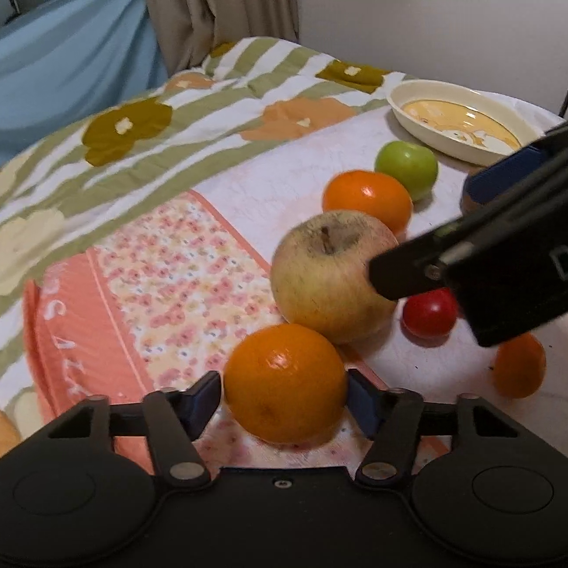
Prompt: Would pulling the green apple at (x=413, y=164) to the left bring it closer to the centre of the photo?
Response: yes

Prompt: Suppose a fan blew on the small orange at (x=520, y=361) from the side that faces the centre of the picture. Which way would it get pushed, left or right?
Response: right

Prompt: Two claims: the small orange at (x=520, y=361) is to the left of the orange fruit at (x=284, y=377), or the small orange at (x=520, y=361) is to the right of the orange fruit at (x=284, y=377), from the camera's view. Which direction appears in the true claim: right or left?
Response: right

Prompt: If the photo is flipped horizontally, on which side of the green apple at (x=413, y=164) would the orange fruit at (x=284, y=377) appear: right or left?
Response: right

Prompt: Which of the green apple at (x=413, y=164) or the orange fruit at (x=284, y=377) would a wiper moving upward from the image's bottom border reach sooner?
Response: the orange fruit

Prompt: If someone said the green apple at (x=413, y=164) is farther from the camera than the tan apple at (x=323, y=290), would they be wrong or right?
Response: right

